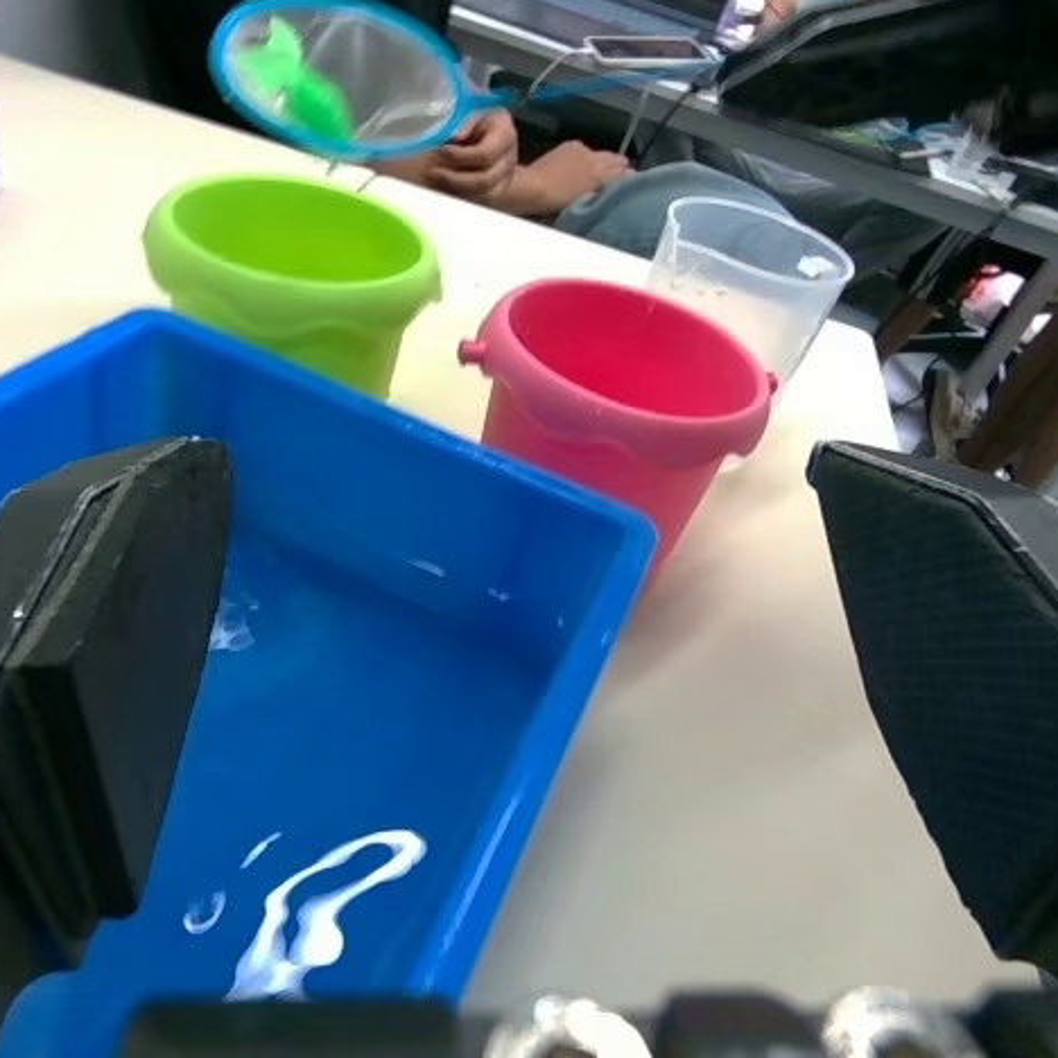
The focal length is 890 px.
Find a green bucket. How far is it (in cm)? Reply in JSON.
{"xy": [351, 288], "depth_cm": 31.4}
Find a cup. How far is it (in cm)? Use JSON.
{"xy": [762, 276], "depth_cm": 37.0}
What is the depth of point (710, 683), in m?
0.333
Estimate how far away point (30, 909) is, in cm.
6.3
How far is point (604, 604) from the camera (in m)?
0.241
